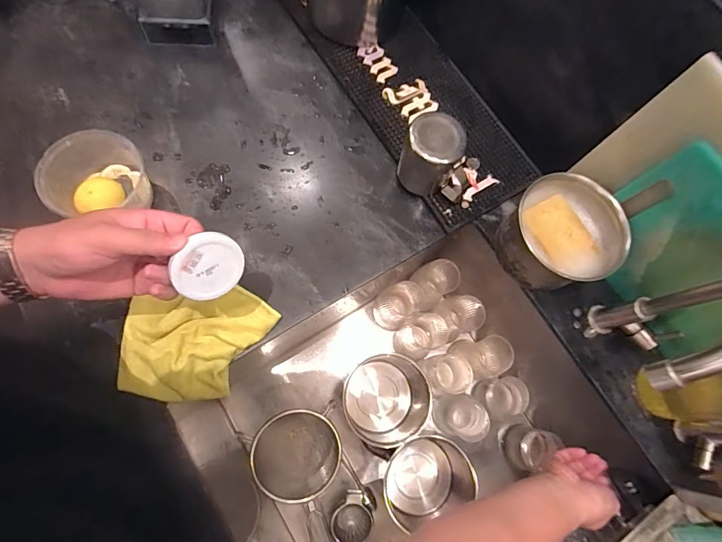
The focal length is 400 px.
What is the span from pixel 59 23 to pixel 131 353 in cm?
50.7

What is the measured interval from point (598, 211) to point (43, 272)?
57.8 cm

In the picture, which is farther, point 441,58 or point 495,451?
point 495,451

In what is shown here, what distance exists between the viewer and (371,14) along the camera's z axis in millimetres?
641

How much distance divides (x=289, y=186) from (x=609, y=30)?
1.369 feet

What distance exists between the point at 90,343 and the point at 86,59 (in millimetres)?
412

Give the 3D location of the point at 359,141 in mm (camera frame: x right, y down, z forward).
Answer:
(-2, -192, 596)

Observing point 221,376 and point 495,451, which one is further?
point 495,451

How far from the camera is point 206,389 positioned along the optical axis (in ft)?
1.556

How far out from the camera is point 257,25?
63.9 cm

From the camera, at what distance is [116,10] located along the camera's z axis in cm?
61.0

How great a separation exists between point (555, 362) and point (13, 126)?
0.940m

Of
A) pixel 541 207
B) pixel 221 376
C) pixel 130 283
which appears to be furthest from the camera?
pixel 541 207

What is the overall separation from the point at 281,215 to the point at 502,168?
336mm

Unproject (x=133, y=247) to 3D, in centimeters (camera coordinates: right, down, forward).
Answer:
(-18.2, -1.9, 32.1)

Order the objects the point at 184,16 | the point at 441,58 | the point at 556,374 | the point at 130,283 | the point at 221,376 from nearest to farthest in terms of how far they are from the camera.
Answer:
1. the point at 130,283
2. the point at 221,376
3. the point at 184,16
4. the point at 441,58
5. the point at 556,374

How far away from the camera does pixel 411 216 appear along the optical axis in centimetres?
57.5

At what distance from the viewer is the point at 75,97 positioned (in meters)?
0.561

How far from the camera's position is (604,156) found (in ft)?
1.635

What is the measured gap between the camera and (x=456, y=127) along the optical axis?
0.504 meters

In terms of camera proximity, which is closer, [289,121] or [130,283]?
[130,283]

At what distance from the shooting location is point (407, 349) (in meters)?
0.809

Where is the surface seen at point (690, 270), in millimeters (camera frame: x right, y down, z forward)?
(376, -1, 457)
